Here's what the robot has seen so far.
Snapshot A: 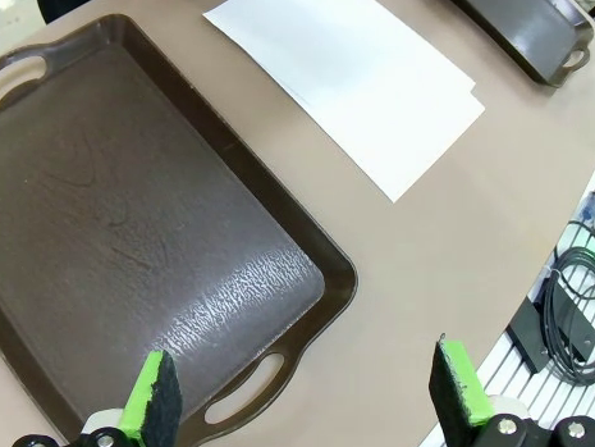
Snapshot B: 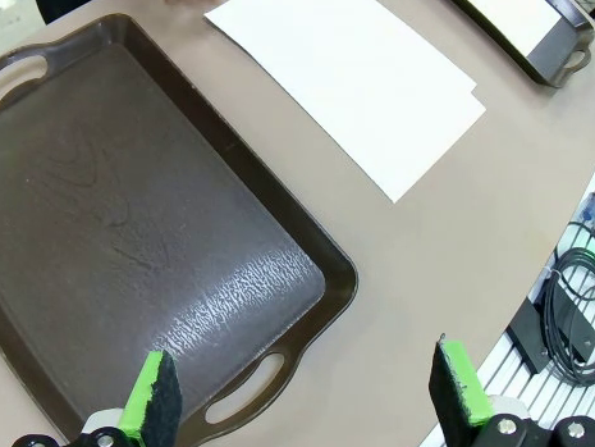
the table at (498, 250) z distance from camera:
49.7 centimetres.
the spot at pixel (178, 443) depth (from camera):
33.9 centimetres.
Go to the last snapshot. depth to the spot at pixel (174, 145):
43.2 centimetres.
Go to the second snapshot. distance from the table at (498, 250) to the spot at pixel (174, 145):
37.0 centimetres.
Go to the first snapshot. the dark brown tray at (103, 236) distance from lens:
38.8 centimetres.
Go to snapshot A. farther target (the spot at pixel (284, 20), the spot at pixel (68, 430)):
The spot at pixel (284, 20).
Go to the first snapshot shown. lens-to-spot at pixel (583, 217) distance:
74.6 centimetres.
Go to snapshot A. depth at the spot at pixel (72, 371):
34.5 centimetres.
